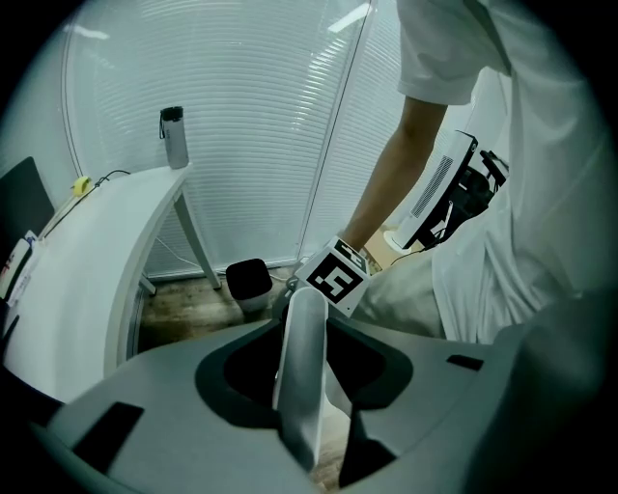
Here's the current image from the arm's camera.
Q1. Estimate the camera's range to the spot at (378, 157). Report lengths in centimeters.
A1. 72.2 cm

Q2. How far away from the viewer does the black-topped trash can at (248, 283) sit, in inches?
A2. 33.3 in

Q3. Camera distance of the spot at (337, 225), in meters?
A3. 1.038 m

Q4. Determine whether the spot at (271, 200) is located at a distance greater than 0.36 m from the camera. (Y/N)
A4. Y

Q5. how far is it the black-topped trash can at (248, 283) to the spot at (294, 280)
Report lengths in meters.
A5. 0.738 m

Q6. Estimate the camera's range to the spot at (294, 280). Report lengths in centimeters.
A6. 21.5 cm

